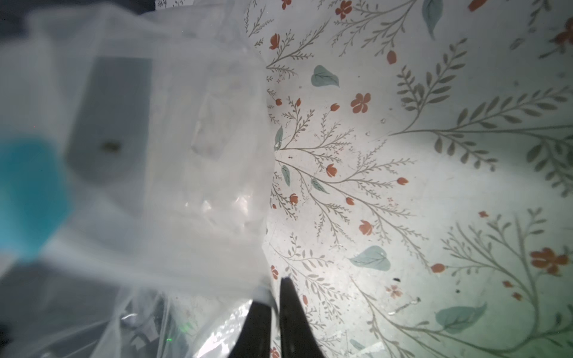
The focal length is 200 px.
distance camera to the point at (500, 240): 124 millimetres
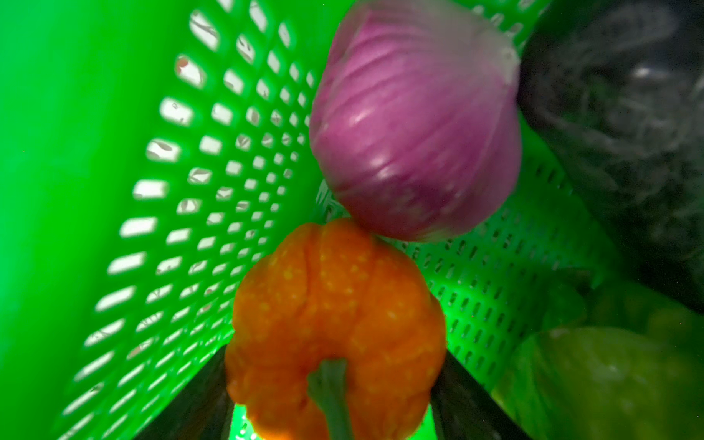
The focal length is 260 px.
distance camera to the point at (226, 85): 59 millimetres
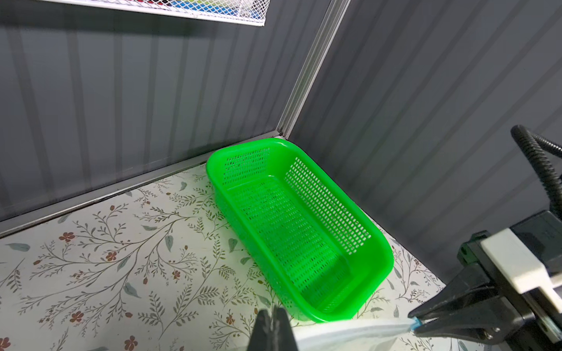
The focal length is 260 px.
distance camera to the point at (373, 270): 520 millimetres
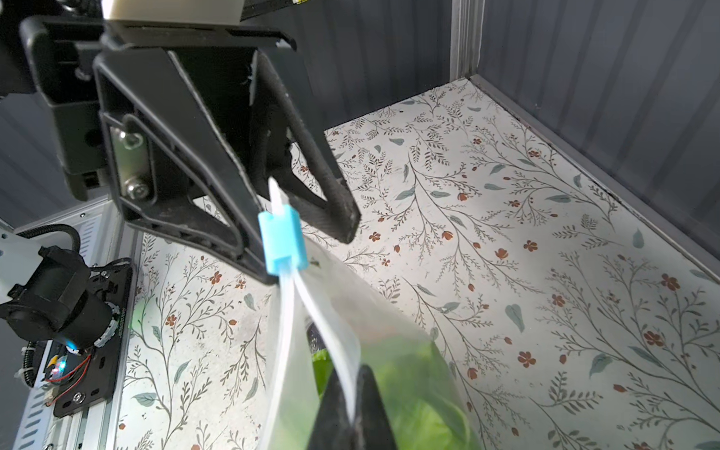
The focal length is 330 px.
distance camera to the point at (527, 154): 552 millimetres
